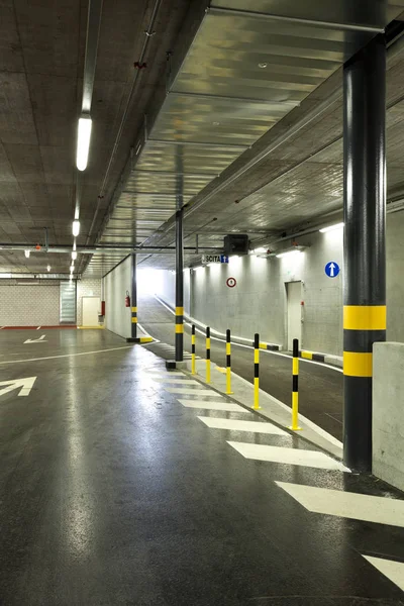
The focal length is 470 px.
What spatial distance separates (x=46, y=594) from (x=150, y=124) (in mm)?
5550

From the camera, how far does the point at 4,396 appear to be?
849 centimetres

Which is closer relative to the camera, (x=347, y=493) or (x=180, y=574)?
(x=180, y=574)

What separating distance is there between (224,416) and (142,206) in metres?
5.45

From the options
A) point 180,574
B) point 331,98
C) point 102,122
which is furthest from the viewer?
point 102,122

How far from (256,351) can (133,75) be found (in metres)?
4.25

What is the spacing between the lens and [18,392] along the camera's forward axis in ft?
29.0

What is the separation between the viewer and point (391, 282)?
10719 mm

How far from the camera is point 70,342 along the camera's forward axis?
20.8 metres

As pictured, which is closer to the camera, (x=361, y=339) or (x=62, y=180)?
(x=361, y=339)

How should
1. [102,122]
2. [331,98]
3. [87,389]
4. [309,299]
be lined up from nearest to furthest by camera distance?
[331,98] < [102,122] < [87,389] < [309,299]

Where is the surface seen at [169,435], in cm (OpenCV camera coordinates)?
(-40, 163, 578)

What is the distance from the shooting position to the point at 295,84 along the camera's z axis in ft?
16.3

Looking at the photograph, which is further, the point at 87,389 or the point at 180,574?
the point at 87,389

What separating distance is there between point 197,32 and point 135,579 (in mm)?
4103

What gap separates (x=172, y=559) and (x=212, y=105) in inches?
184

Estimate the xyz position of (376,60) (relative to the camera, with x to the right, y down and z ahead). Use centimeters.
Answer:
(166, -232, 449)

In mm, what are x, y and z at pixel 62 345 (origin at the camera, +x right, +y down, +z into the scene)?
(-5741, 1762, 19297)

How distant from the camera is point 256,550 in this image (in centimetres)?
307

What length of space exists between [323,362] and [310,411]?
6.89 m

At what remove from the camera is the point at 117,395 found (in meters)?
8.48

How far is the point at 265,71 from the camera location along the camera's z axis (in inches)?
184

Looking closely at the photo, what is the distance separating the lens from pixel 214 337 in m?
23.8
